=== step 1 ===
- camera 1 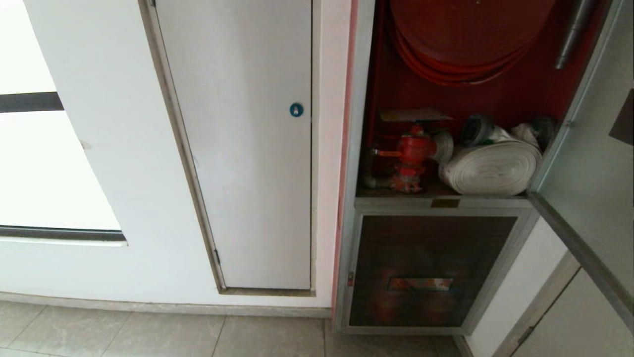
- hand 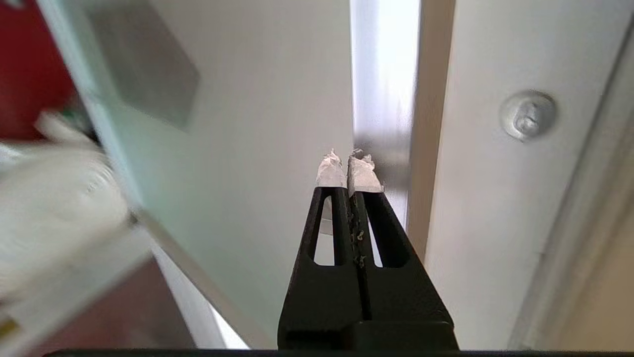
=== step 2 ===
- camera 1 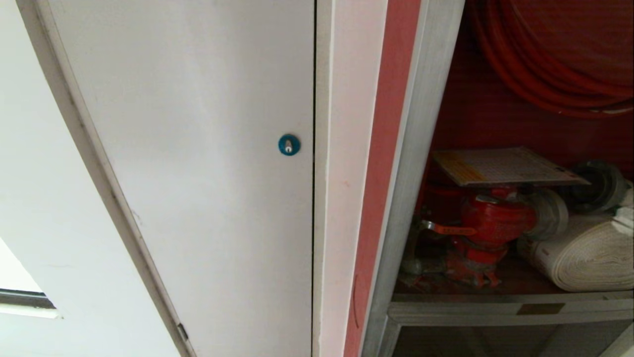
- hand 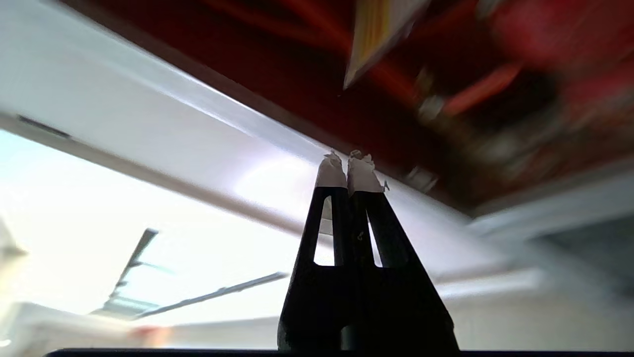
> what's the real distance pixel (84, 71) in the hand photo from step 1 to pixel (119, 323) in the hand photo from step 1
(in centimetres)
Approximately 47.6 cm
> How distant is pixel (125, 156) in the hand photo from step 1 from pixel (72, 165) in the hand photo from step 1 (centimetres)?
Approximately 8.9 cm
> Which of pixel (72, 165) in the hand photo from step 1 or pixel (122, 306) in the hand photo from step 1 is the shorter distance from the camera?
Pixel (72, 165) in the hand photo from step 1
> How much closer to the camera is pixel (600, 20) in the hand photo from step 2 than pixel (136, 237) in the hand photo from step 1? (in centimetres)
41.6 cm
